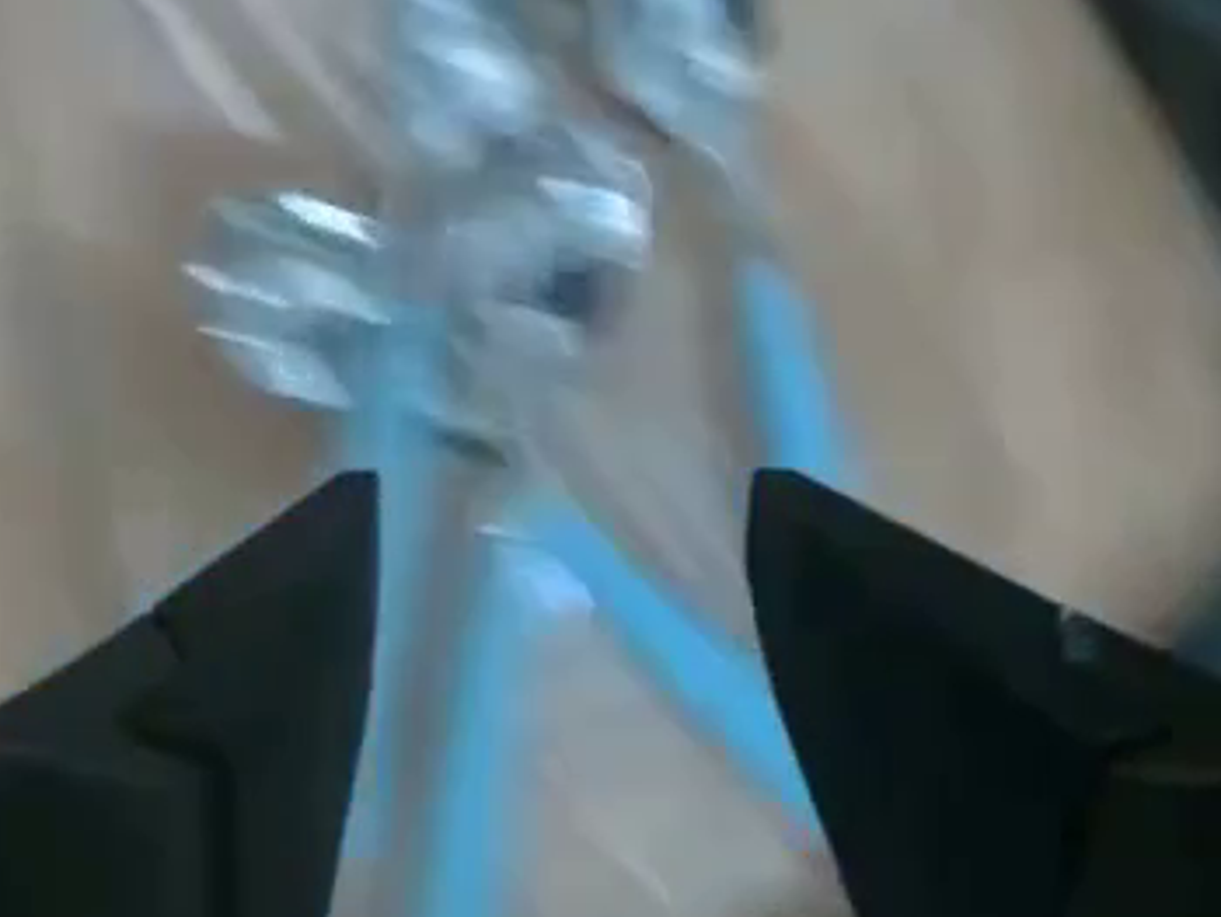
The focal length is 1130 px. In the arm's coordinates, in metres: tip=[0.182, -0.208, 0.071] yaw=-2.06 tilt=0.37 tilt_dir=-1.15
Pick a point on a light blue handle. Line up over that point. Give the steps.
Light blue handle: pixel (790, 395)
Where the gripper would land: (418, 400)
Gap right in the image ≈ 0.068 m
Gap up in the image ≈ -0.001 m
Image right, in the arm's axes = (cos(yaw), sin(yaw)) = (cos(-2.06), sin(-2.06)) = (-0.470, -0.883)
Image up, in the arm's axes = (-sin(yaw), cos(yaw)) = (0.883, -0.470)
Move = gap right × image right + gap up × image up = 0.068 × (-0.470, -0.883) + (-0.001) × (0.883, -0.470) = (-0.033, -0.060) m
Goal = tip + move = (0.182, -0.208) + (-0.033, -0.060) = (0.149, -0.268) m
Length of the move = √((-0.033)² + (-0.060)²) = 0.068 m
Lined up already (within 0.02 m)? 0.068 ≥ 0.02, so no
